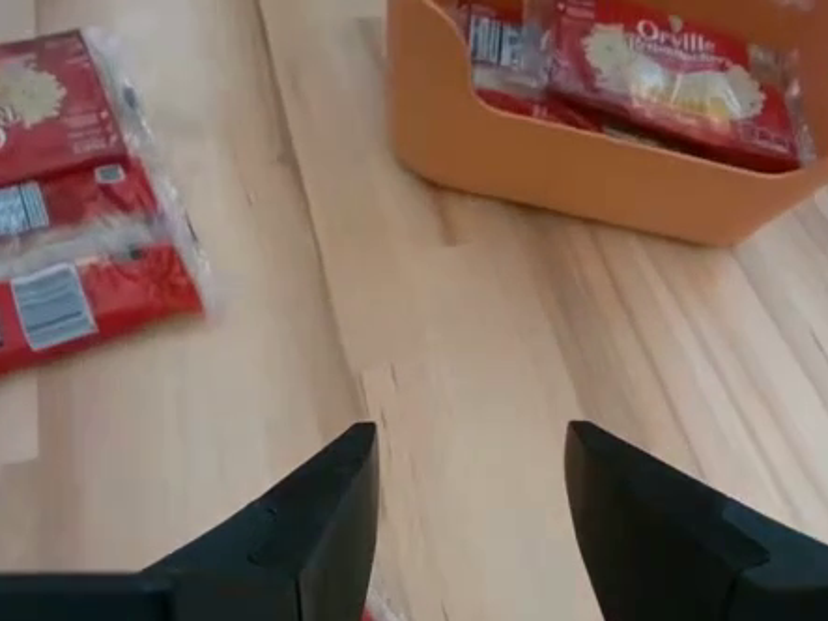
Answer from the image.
### In which direction, left or right, would the barcode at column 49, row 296 travel across the frame if it were brought toward the middle?
Right

### Is nudging the barcode to the right in the camera frame the way to close the gap between it and the gripper?
Yes

### A hand reaching in from which edge of the photo is less likely to knock the red popcorn bag at column 694, row 85, right or left?
Left

